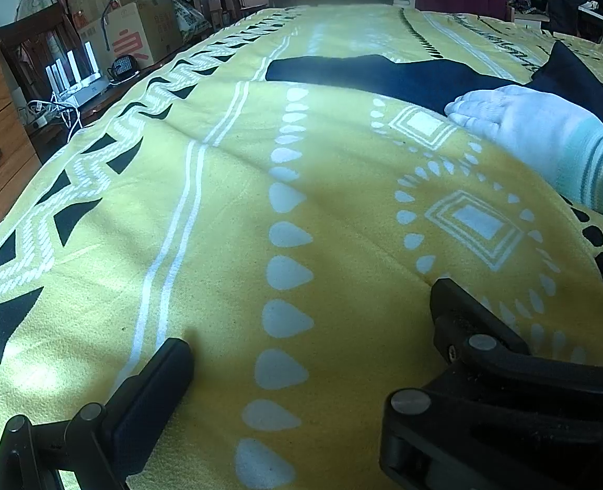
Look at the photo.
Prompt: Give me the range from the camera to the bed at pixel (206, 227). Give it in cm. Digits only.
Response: 15.3

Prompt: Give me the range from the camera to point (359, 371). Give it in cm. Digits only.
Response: 10.0

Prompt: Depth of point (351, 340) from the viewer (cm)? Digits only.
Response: 10.8

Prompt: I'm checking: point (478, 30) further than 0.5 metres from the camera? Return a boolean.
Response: True

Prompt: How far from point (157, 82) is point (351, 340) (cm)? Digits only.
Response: 42.8

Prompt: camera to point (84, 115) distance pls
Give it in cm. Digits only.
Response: 90.6

